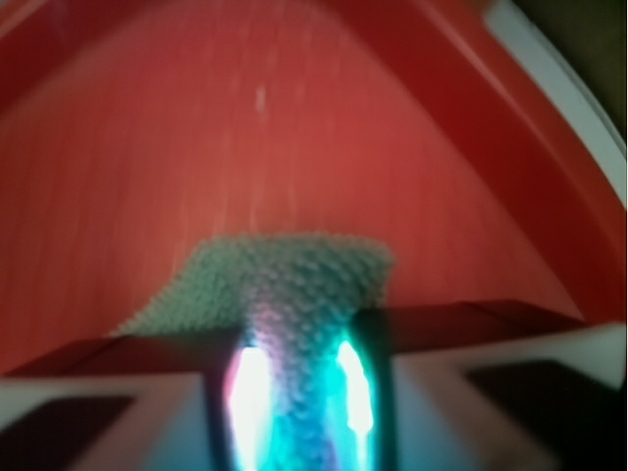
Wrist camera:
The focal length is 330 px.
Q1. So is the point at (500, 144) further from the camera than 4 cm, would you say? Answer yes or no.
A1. Yes.

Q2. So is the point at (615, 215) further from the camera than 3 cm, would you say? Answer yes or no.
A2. Yes.

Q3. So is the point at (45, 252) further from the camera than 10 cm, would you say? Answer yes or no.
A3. No.

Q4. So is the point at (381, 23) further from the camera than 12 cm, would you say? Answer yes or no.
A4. No.

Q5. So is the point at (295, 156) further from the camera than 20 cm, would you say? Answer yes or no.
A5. No.

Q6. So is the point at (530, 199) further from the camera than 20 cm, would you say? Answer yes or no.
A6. No.

